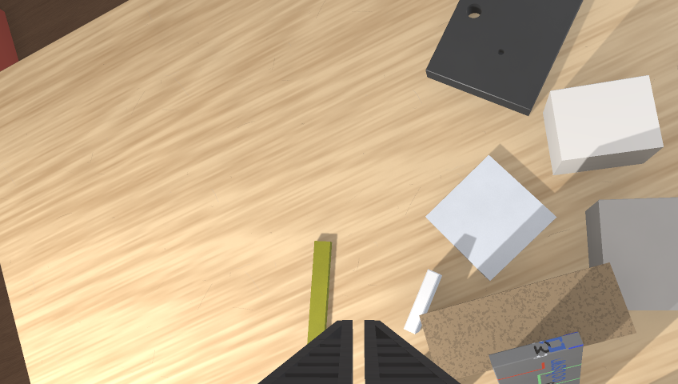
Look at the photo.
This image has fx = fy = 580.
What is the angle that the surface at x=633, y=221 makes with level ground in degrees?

approx. 0°

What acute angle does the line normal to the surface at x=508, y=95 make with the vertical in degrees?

approx. 1°

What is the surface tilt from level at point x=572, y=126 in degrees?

approx. 0°

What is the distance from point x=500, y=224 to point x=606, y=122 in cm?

approx. 11 cm

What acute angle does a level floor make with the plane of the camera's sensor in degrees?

approx. 17°

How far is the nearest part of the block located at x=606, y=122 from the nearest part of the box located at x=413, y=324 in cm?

approx. 12 cm

